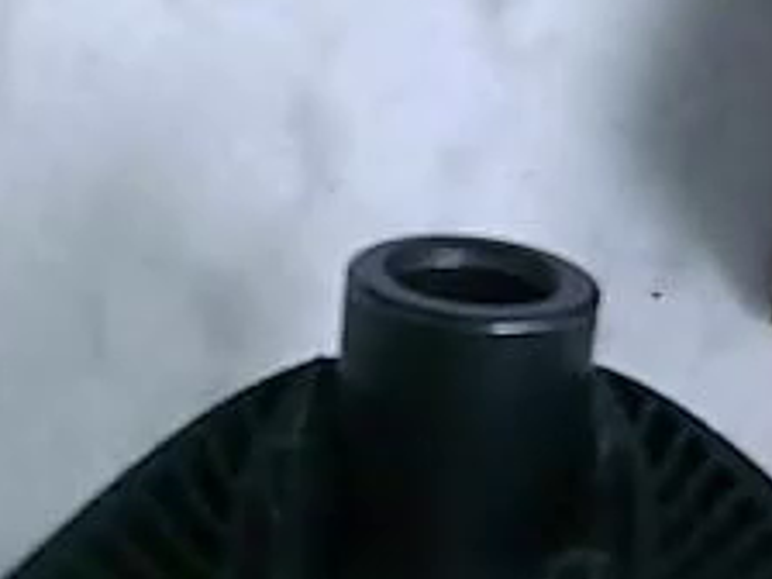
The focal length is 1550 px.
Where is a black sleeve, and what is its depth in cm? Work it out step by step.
Position in the image: (456, 560)
Edges: (333, 486), (594, 507)
Apparent size = sqrt((594 - 333)**2 + (507 - 486)**2) = 262 px
Real size ~ 2.1 cm
Depth = focal length * real size / apparent size = 1550 * 2.1 / 262 = 12.4 cm
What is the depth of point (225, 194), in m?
0.185
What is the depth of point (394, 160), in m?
0.190
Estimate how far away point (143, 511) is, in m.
0.112
